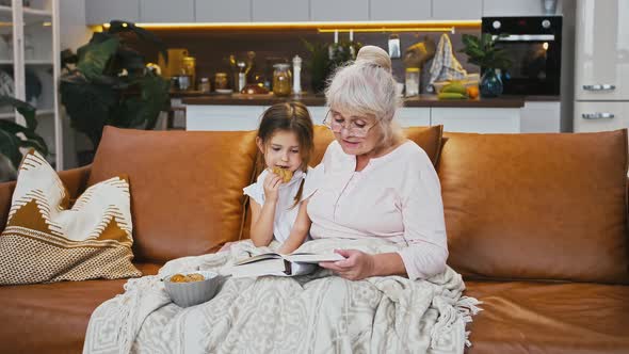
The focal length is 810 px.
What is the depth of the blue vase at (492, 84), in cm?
491.4
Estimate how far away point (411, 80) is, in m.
5.742
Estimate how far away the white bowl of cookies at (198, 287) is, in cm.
210.4
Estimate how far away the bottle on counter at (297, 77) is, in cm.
548.2
